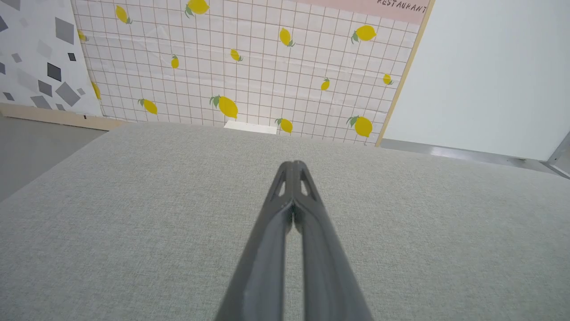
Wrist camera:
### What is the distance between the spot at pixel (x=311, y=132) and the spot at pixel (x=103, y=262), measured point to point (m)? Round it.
0.85 m

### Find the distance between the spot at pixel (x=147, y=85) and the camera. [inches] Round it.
35 in

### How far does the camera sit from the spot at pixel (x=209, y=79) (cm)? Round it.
87 cm

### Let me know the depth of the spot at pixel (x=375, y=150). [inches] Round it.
18 in

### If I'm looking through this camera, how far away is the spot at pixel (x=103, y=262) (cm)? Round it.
19 cm

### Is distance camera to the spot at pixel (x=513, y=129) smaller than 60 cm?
No

